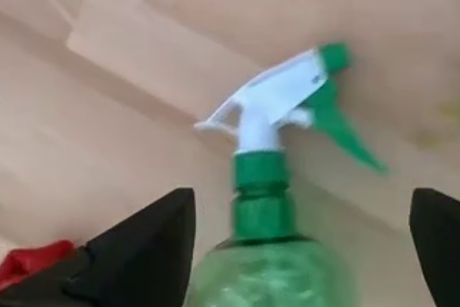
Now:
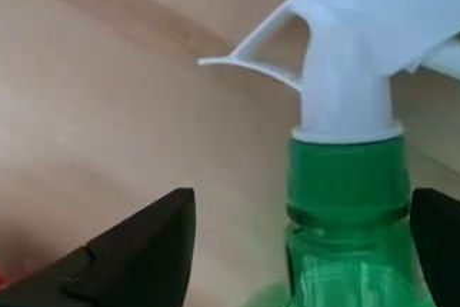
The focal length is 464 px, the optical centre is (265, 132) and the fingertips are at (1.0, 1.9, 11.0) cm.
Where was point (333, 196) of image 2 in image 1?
[253, 175]
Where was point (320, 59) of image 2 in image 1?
[246, 118]
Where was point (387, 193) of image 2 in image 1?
[274, 173]
